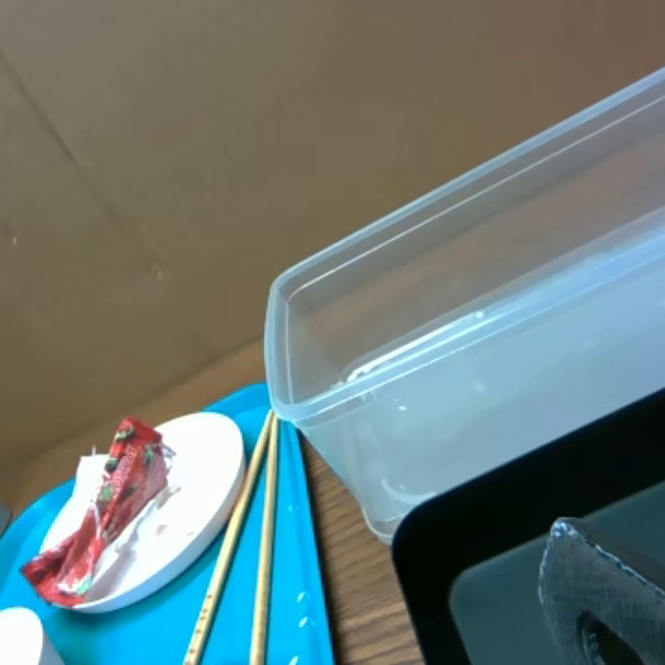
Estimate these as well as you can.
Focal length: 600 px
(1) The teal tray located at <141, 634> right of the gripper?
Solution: no
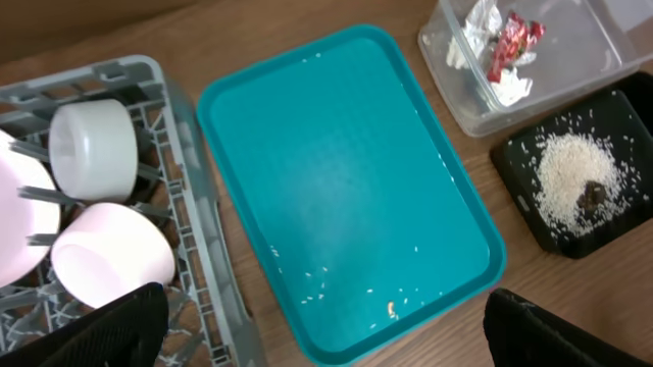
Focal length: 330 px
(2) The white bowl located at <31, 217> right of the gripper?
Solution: no
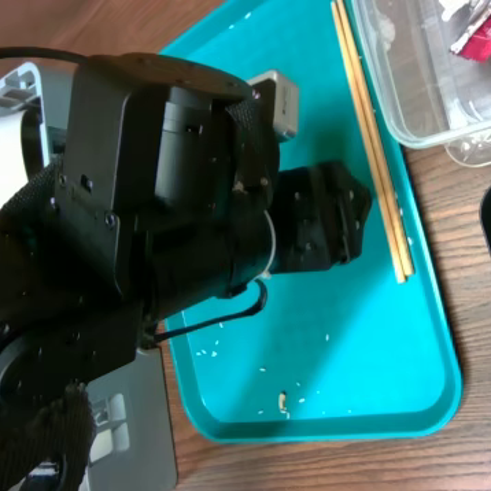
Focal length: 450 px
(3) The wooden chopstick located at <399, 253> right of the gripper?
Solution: yes
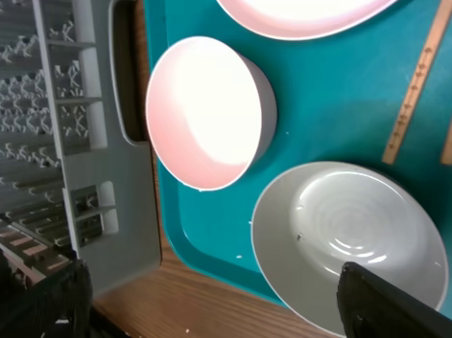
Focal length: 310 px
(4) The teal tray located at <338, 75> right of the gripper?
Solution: yes
